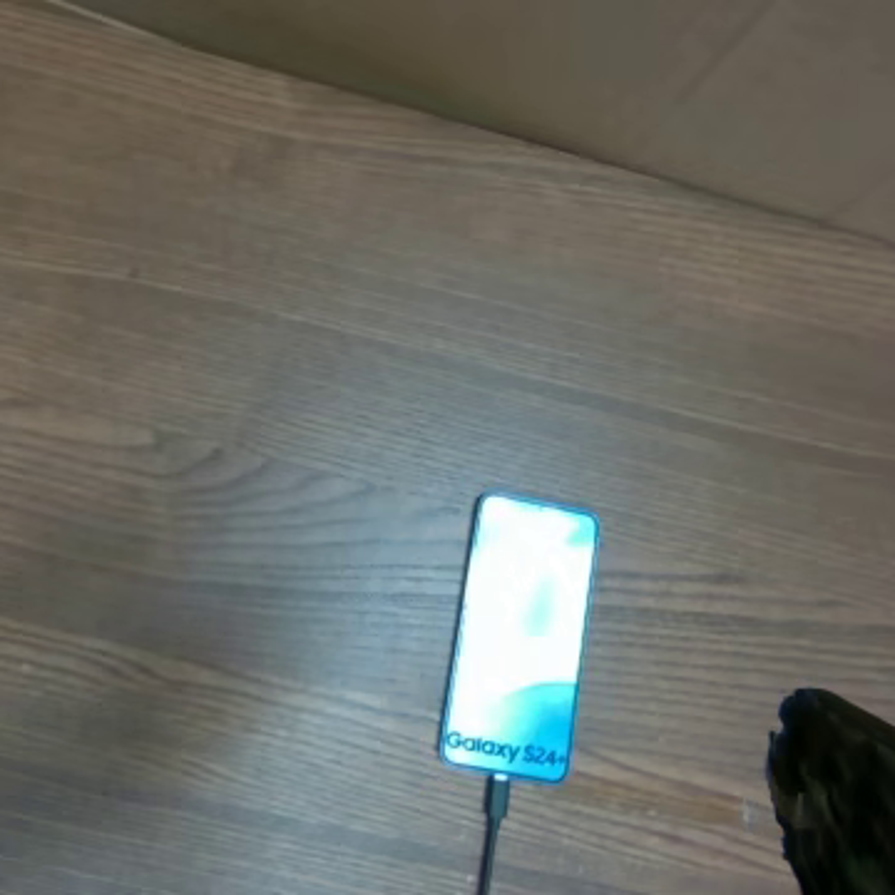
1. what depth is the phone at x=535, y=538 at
About 19.1 inches.
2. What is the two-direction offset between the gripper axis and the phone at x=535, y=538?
Right: 4.6 inches / down: 7.5 inches.
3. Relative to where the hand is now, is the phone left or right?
Right.
